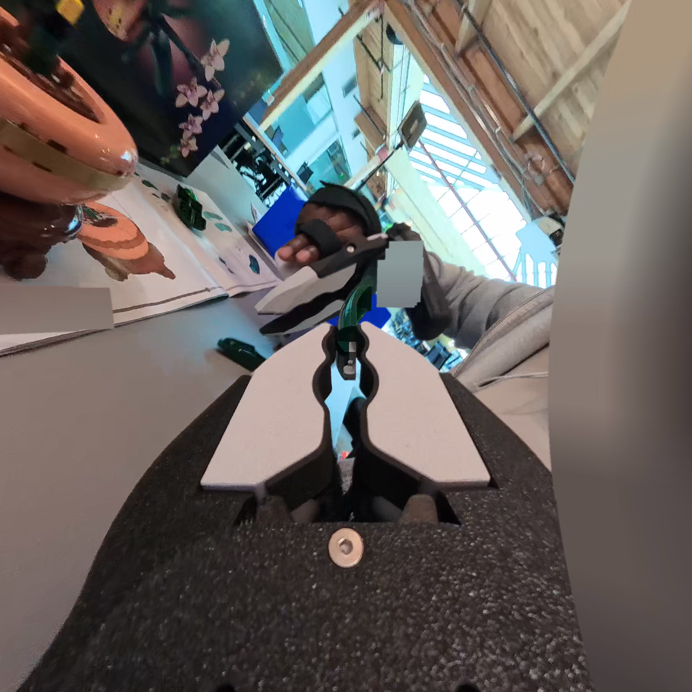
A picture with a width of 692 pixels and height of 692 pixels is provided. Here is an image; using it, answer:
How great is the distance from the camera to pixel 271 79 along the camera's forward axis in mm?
361

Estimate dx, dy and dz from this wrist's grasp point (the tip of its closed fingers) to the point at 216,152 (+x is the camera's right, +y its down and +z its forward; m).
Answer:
(-0.328, -0.478, 0.588)

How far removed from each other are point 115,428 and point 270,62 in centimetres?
42.1

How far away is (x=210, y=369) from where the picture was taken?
20.3 cm

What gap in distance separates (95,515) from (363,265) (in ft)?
0.76

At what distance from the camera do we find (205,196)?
0.44 metres

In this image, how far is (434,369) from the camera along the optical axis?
9.7cm

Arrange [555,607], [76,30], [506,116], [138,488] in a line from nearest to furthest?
[555,607] < [138,488] < [76,30] < [506,116]

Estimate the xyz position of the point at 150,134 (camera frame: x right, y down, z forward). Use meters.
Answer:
(-0.211, -0.228, 0.313)

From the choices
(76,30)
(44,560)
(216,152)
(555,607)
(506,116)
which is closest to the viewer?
(555,607)

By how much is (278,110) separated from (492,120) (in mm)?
2811

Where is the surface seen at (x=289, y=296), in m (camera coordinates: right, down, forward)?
(-0.045, -0.039, 0.231)

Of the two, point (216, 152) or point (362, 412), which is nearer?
point (362, 412)

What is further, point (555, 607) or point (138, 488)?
point (138, 488)

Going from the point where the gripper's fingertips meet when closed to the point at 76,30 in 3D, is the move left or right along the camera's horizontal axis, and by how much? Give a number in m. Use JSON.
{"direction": "left", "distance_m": 0.192}

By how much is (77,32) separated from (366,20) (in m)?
5.35

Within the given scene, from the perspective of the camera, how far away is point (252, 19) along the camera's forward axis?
0.926ft

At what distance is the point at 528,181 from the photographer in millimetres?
3778

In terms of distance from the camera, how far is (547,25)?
2718 millimetres

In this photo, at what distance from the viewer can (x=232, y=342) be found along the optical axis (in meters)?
0.23

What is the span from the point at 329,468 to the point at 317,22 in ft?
22.87

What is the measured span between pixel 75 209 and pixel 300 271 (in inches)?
5.23

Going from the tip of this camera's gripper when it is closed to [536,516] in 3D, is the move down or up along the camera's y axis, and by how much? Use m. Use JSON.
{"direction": "down", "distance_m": 0.042}

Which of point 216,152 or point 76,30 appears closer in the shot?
point 76,30

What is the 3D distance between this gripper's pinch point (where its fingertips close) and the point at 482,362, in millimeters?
255

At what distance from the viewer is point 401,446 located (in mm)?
71

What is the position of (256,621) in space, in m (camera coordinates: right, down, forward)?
(-0.013, 0.040, 0.042)
